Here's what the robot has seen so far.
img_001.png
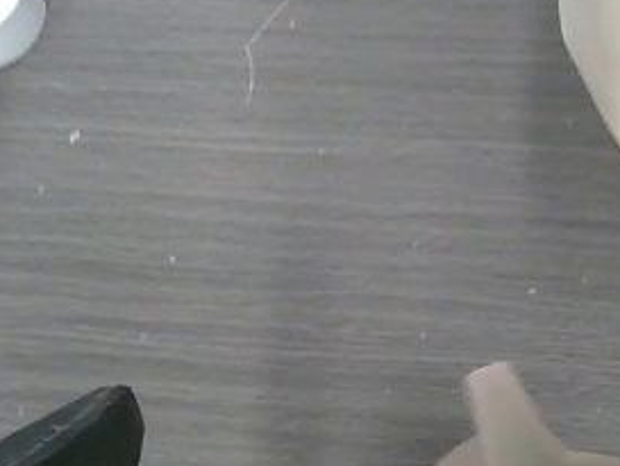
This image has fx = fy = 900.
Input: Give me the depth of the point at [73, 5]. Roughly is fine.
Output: 44 centimeters.
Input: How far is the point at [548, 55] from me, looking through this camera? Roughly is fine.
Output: 41 centimeters.
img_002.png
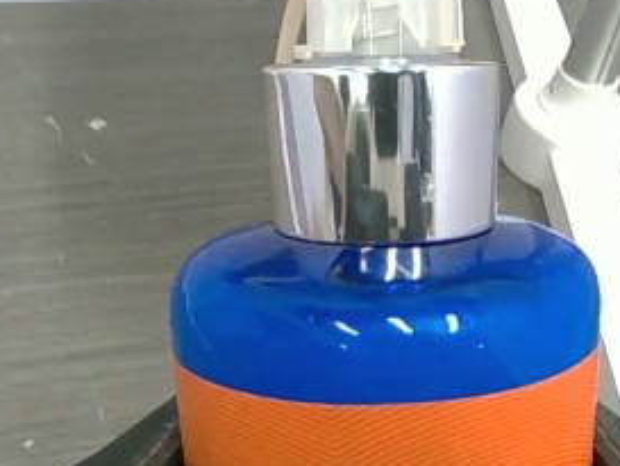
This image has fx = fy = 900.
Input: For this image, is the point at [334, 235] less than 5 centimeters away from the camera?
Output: No.
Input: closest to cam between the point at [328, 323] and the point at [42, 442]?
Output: The point at [328, 323].
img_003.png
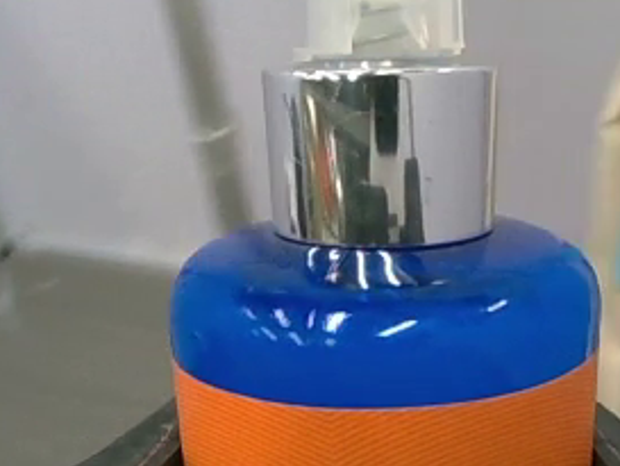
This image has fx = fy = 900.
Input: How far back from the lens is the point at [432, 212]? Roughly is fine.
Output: 10 centimeters.
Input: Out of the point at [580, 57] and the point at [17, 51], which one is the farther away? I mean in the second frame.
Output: The point at [17, 51].
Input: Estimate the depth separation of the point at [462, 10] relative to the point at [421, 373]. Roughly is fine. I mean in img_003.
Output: 54 centimeters.
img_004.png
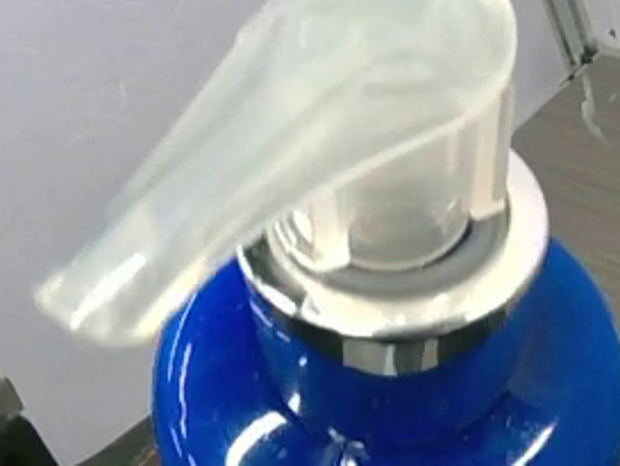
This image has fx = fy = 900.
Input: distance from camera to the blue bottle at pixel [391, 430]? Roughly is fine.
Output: 9 centimeters.
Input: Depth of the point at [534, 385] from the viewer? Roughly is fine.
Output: 10 centimeters.
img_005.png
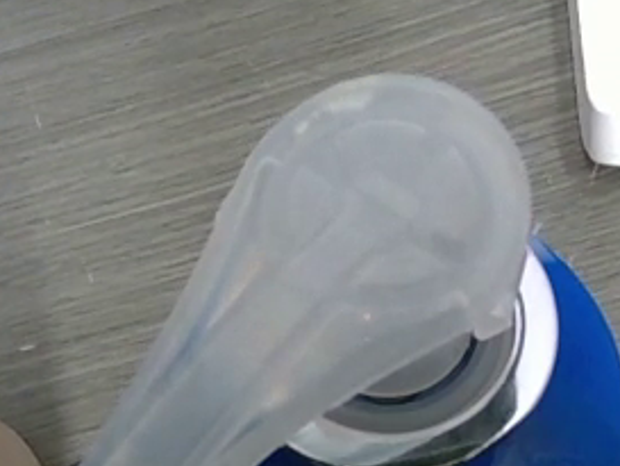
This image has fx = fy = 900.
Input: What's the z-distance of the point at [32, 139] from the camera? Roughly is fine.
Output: 29 centimeters.
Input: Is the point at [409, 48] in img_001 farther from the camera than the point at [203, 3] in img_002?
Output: No.
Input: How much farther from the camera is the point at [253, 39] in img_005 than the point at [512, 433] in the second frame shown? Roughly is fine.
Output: 19 centimeters.
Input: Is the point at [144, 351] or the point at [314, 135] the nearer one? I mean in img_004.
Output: The point at [314, 135].
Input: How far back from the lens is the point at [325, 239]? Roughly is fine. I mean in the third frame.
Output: 10 centimeters.
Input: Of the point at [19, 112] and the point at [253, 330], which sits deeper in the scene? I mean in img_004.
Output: The point at [19, 112].
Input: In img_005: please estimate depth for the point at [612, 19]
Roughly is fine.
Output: 25 centimeters.
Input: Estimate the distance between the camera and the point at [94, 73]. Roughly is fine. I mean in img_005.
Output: 29 centimeters.
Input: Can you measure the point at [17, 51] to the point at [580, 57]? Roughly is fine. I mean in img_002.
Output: 25 centimeters.
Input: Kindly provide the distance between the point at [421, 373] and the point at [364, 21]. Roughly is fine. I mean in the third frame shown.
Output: 4 centimeters.
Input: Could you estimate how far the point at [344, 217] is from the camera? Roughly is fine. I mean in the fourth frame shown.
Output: 7 centimeters.
